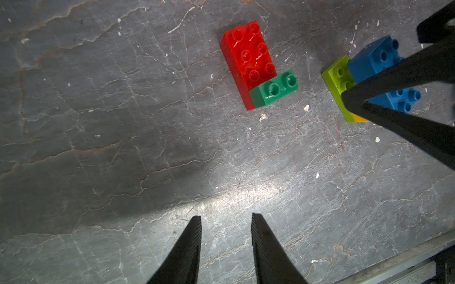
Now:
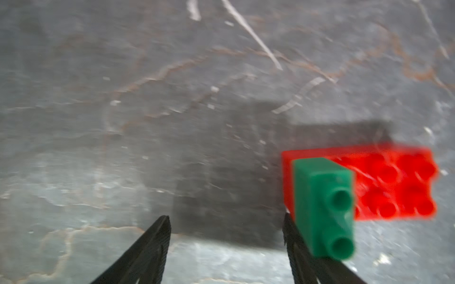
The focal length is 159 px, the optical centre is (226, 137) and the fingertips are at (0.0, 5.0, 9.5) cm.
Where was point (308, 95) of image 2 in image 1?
[189, 18]
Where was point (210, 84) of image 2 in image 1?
[114, 17]
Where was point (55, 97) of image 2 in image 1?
out of view
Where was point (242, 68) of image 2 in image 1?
[137, 3]
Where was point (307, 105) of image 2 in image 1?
[189, 25]
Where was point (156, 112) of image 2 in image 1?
[69, 44]
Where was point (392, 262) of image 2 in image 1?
[268, 117]
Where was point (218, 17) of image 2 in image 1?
out of view
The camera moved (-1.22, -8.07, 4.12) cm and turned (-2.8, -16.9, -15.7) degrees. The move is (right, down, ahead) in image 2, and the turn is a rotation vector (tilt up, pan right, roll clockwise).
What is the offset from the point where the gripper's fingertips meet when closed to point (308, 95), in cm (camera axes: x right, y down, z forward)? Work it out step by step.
Match in image 1: (189, 18)
Lens distortion: small, but non-square pixels can throw off triangulation
Depth by eye ≈ 9.2 cm
Right of the camera = (x - centre x) · depth / focal length = (308 - 226) · 9.2 / 159 = 4.7 cm
Down from the camera = (y - centre y) · depth / focal length = (95 - 137) · 9.2 / 159 = -2.4 cm
Offset = (right, down, depth) - fingertips = (4.7, -2.4, 9.2) - (0.0, 5.0, 9.5) = (4.7, -7.4, -0.3) cm
Between the fingers? no
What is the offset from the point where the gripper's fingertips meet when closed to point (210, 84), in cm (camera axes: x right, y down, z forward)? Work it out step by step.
Match in image 1: (114, 17)
Lens distortion: small
Without the rotation = (114, 17) rotated by (2.8, 16.9, 15.7) degrees = (203, 2)
Disparity in y = 2 - 84 = -82 px
Pixels from centre = 2 - 137 = -135 px
Depth = (focal length · move down - pixels from centre · move ahead) / disparity = (159 · (-8.07) - (-135) · 4.12) / (-82) = (-1283.13 - (-556.2)) / (-82) = -726.93 / (-82) = 8.9 cm
Right of the camera ≈ -0.9 cm
Down from the camera ≈ -2.7 cm
Offset = (right, down, depth) - fingertips = (-0.9, -2.7, 8.9) - (0.0, 5.0, 9.5) = (-0.9, -7.7, -0.6) cm
Between the fingers? no
